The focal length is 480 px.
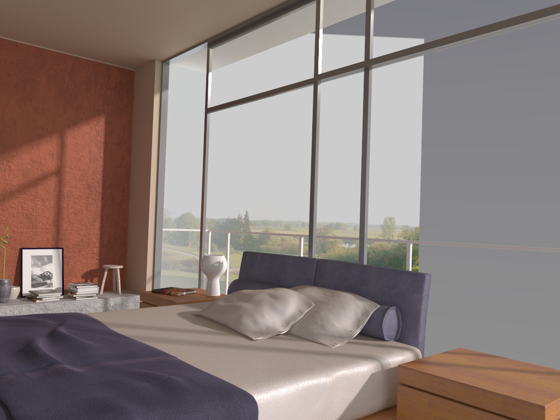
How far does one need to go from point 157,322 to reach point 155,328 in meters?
0.17

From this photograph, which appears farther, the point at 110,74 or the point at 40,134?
the point at 110,74

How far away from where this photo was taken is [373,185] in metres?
23.1

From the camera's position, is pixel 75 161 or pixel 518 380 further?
pixel 75 161

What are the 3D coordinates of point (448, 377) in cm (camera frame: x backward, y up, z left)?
(-205, -70, -71)

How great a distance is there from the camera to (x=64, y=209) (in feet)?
19.1

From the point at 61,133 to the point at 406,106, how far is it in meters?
19.9

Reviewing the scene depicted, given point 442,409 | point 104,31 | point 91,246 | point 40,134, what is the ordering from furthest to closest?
point 91,246 → point 40,134 → point 104,31 → point 442,409

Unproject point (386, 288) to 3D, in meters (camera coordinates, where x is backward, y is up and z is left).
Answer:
(-2.85, -0.46, -0.63)

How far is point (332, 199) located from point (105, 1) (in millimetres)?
19077

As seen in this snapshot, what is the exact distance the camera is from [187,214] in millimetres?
22759

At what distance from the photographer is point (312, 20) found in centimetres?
468

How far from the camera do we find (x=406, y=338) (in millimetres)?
2694

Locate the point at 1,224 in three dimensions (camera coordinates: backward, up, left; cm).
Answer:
(-537, -16, 308)

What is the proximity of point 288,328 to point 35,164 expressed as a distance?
13.9ft

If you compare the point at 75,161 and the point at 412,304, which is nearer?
the point at 412,304

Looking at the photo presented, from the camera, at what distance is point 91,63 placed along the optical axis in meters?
6.02

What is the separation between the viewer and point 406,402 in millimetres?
2163

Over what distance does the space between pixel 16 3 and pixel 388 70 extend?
20.8m

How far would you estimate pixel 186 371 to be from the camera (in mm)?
1940

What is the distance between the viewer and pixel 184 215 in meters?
22.8

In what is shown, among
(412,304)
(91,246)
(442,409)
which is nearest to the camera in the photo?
(442,409)

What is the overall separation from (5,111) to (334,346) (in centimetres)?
478
